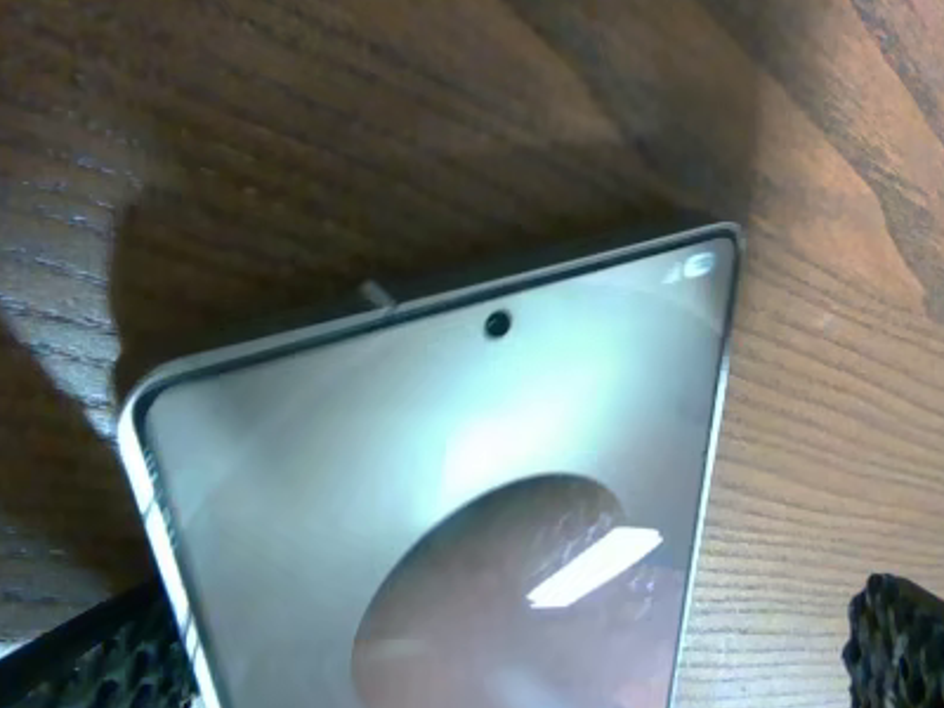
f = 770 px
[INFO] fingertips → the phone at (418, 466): 24 millimeters
